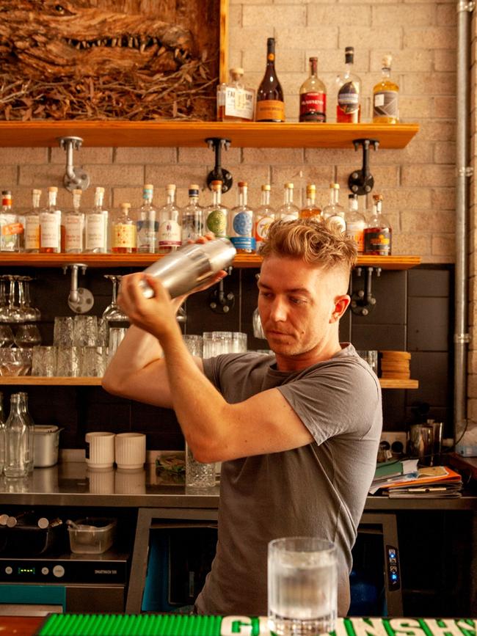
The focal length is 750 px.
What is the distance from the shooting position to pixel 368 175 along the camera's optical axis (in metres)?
3.09

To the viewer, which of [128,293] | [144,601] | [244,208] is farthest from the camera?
[244,208]

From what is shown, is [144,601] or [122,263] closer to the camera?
[144,601]

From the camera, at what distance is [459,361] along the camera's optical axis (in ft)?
9.93

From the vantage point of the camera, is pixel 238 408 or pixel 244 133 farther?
pixel 244 133

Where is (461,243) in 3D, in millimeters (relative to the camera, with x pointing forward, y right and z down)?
(3045, 909, -302)

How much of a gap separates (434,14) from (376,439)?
2.35m

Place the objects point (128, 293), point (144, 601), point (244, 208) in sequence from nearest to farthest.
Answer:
point (128, 293)
point (144, 601)
point (244, 208)

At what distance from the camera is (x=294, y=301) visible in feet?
4.55

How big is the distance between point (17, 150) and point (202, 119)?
32.2 inches

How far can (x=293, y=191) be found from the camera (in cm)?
317

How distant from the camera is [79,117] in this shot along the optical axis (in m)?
3.09

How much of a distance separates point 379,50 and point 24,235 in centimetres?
166

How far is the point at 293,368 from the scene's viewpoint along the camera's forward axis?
1502mm

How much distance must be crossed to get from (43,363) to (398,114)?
1.78 meters

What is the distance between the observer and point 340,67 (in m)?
3.16

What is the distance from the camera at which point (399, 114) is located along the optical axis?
124 inches

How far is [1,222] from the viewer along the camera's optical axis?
293 centimetres

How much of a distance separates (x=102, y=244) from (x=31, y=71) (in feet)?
2.81

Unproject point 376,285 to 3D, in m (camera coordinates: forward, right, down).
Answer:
(3.14, 0.58, -0.14)

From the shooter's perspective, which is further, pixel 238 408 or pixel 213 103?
pixel 213 103

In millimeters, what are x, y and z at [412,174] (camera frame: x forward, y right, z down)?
(3156, 735, -607)

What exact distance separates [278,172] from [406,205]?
560 millimetres
